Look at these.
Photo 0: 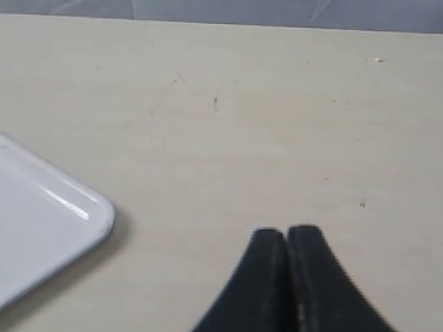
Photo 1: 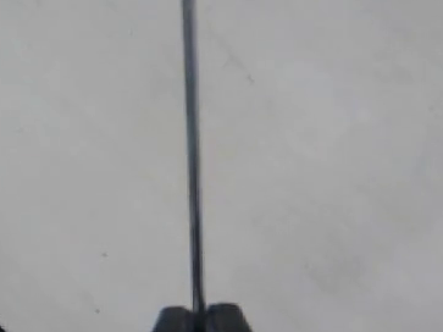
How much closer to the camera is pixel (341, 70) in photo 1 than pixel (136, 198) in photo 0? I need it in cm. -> 22.4
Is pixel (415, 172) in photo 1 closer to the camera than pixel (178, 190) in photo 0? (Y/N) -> Y
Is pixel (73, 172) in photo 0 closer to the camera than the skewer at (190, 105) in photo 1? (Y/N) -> N
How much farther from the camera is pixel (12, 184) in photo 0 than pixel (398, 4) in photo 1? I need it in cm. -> 25.0
